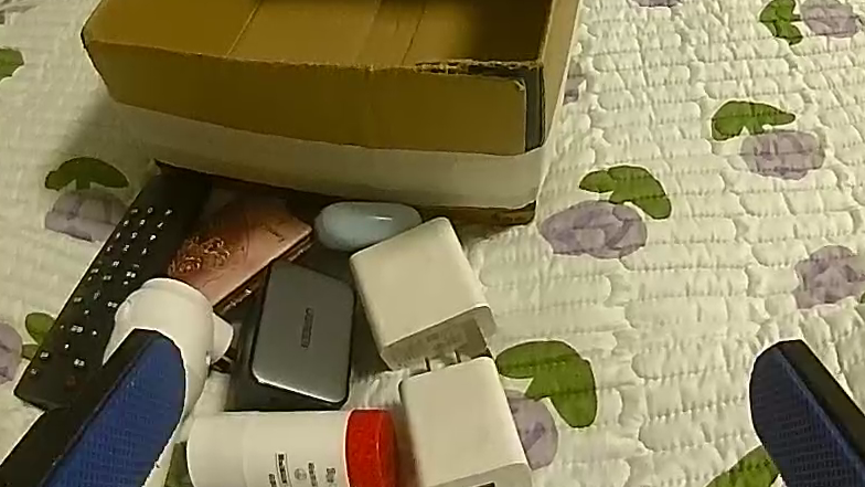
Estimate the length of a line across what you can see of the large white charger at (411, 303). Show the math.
Real size: about 5.0 cm
Edges: (366, 320), (478, 278)
Apparent size = sqrt((478 - 366)^2 + (320 - 278)^2) = 120 px
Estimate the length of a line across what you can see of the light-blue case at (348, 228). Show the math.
Real size: about 4.5 cm
Edges: (313, 228), (412, 228)
Apparent size = 412 - 313 = 99 px
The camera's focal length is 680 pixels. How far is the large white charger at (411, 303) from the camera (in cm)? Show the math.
Depth = focal length * real size / apparent size = 680 * 5.0 / 120 = 28.3 cm
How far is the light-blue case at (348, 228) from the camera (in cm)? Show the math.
Depth = focal length * real size / apparent size = 680 * 4.5 / 99 = 30.9 cm
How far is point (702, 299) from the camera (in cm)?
28.3
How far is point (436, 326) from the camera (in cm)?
26.8
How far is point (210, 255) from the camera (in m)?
0.309
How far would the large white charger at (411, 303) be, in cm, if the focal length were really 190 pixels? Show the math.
Depth = focal length * real size / apparent size = 190 * 5.0 / 120 = 7.9 cm
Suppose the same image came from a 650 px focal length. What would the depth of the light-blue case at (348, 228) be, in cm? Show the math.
Depth = focal length * real size / apparent size = 650 * 4.5 / 99 = 29.5 cm
